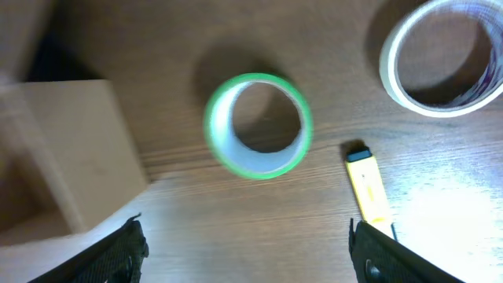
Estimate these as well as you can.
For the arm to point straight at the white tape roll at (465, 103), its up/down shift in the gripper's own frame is 13 millimeters up.
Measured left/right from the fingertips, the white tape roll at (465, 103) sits 177 millimeters to the right.
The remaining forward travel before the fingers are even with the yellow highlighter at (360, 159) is 138 millimeters.
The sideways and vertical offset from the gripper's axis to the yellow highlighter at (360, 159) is 103 millimeters to the right and 44 millimeters down.
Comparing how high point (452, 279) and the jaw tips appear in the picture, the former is lower.
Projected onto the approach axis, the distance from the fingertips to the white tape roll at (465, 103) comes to 131 millimeters.
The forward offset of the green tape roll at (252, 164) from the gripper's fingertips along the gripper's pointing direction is 137 millimeters.
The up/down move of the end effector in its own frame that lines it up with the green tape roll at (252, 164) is 49 millimeters down.
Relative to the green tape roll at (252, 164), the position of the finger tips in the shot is lower.
